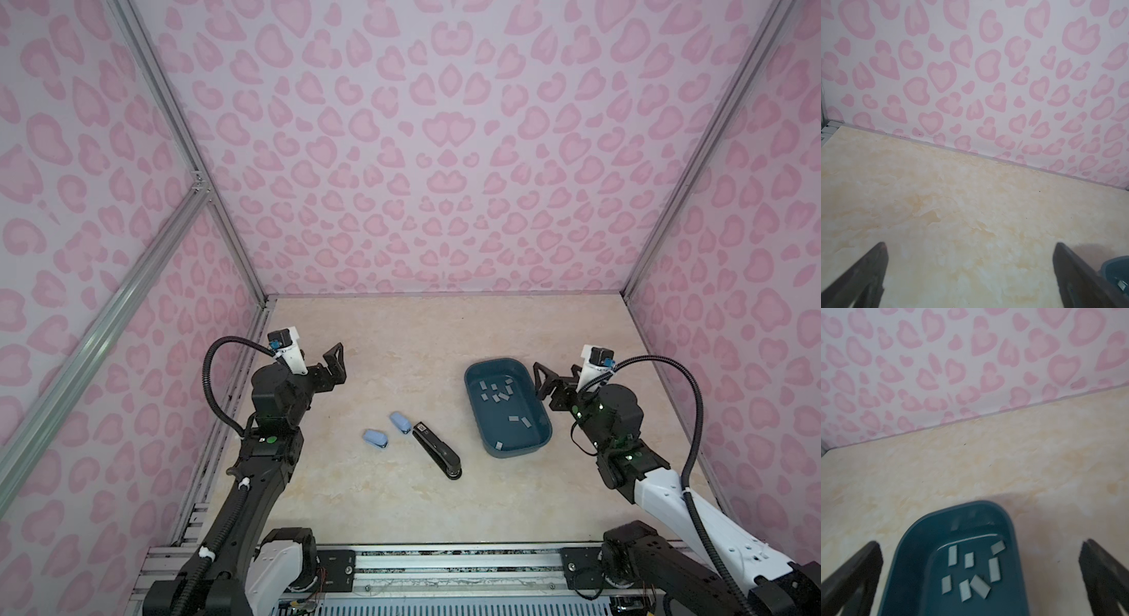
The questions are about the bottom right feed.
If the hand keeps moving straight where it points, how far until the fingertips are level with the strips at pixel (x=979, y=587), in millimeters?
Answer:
87 mm
